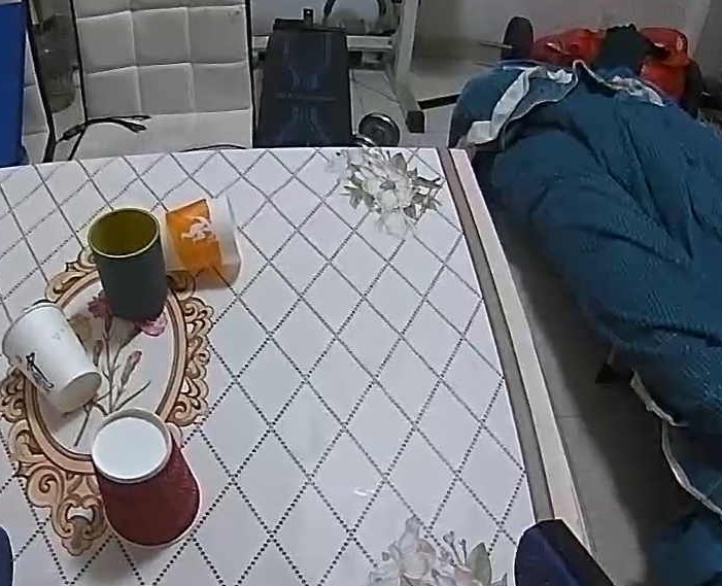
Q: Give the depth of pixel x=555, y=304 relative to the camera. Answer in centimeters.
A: around 168.8 cm
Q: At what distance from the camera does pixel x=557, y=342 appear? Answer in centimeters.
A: around 161.1 cm
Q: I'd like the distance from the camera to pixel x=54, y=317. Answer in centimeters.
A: around 54.4 cm
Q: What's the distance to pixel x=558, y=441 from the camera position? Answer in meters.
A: around 0.591 m
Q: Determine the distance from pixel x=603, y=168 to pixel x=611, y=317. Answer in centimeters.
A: around 48.6 cm
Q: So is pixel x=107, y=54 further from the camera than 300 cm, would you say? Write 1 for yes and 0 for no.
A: 0
